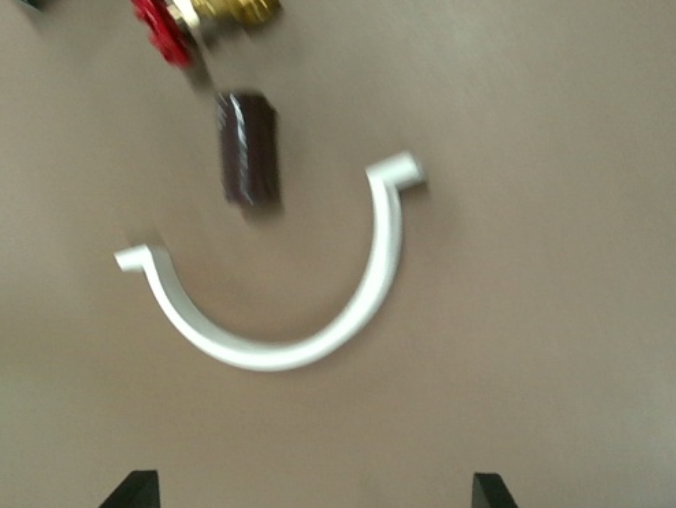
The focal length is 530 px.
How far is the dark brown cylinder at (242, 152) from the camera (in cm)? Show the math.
Real size ≈ 3.4 cm
Edge pixels: (221, 154), (277, 149)
Size in pixels = √((277 - 221)² + (154 - 149)²) = 56 px
Depth = focal length · real size / size in pixels = 530 · 3.4 / 56 = 32.2 cm
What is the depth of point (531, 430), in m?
0.295
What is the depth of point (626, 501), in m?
0.284
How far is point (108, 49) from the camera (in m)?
0.348
